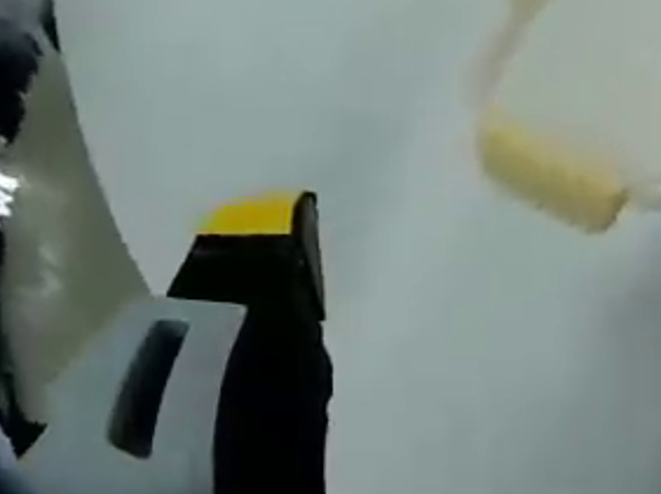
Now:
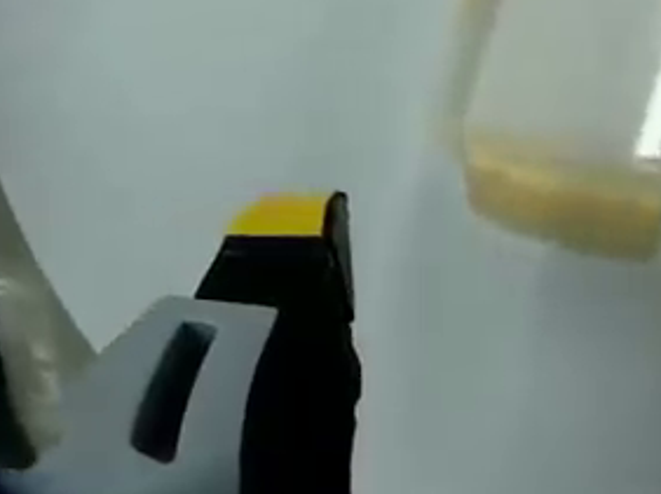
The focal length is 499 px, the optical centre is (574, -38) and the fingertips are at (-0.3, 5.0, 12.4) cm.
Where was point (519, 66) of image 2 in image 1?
[538, 65]
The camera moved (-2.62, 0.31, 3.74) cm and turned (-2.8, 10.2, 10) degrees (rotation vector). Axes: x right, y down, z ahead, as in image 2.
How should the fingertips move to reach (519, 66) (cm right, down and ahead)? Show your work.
Same point in image 1: (538, 65)
Lens distortion: small
Without the rotation = (538, 65) rotated by (2.8, -10.2, -10) degrees = (465, 55)
Parallax in x = 465 − 519 = -54 px
Pixels from centre = 465 − 574 = -109 px
Depth = (focal length × move right − pixels from centre × move ahead) ÷ parallax = (499 × (-2.62) − (-109) × 3.74) ÷ (-54) = (-1307.38 − (-407.66)) ÷ (-54) = -899.72 ÷ (-54) = 16.7 cm
Right of the camera = (x − centre x) × depth ÷ focal length = (519 − 574) × 16.7 ÷ 499 = -1.8 cm
Down from the camera = (y − centre y) × depth ÷ focal length = (66 − (-38)) × 16.7 ÷ 499 = 3.5 cm
From the fingertips = (right, down, depth) − fingertips = (-1.8, 3.5, 16.7) − (-0.3, 5.0, 12.4) = (-1.5, -1.5, 4.3) cm
Between the fingers? no
